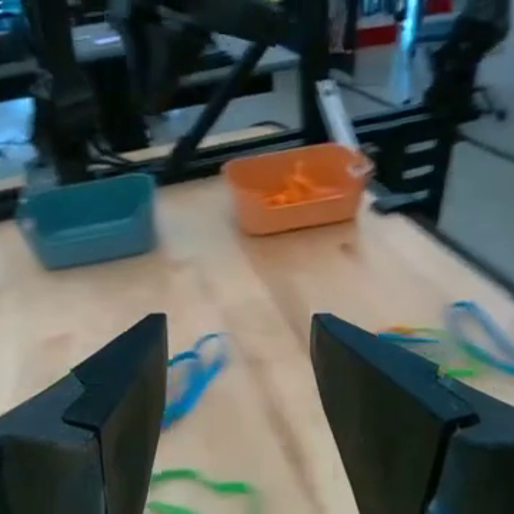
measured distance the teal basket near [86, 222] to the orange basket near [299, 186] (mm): 268
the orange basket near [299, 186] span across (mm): 145
